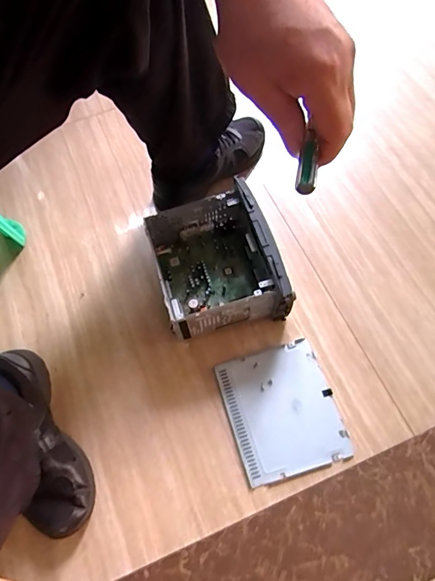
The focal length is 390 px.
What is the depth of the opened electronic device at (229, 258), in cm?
61.7
